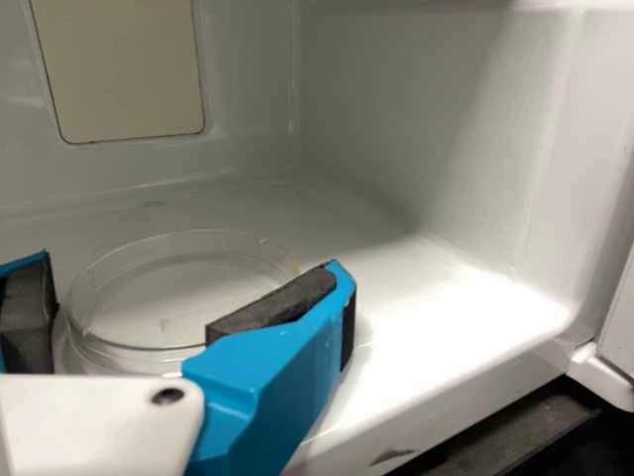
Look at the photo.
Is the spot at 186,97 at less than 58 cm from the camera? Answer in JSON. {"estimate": true}
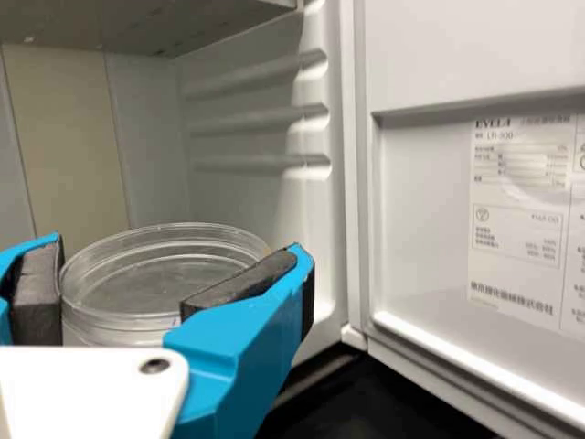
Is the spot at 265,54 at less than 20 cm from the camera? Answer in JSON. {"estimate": false}
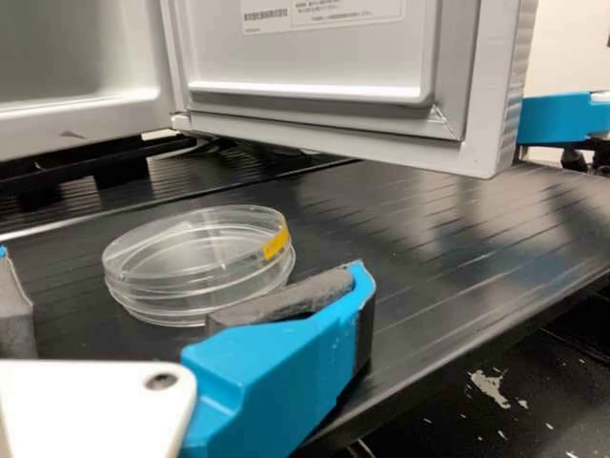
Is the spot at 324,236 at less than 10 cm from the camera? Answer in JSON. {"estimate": false}
